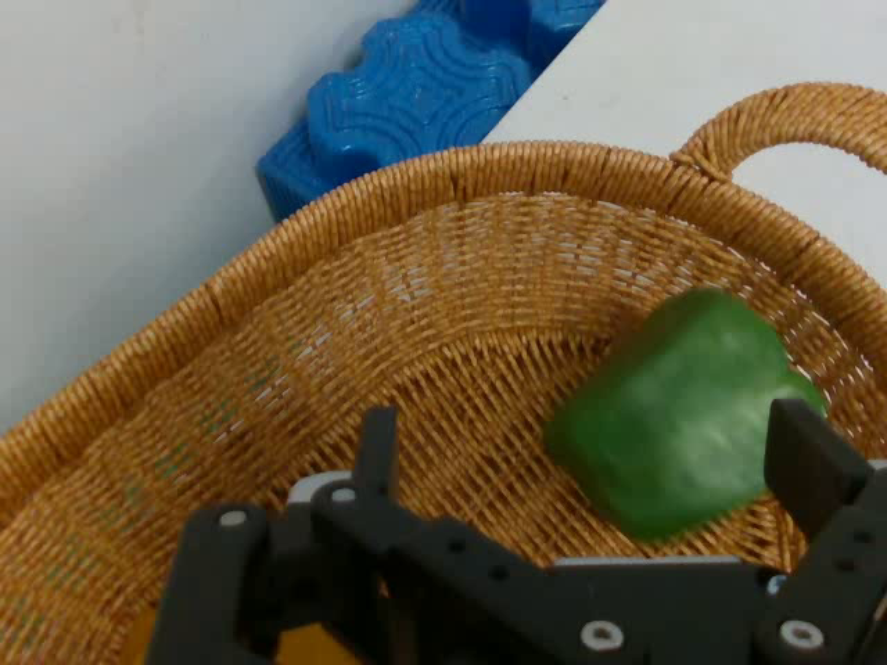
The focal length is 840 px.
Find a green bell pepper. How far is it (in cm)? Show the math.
Location: (679, 413)
Edges: (596, 508), (778, 338)
Size in pixels = sqrt((778 - 596)^2 + (508 - 338)^2) = 249 px
Actual size: about 8.1 cm
Depth = focal length * actual size / size in pixels = 840 * 8.1 / 249 = 27.3 cm
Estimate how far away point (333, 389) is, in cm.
32.2
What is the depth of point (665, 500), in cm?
25.6
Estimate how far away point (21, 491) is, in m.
0.26
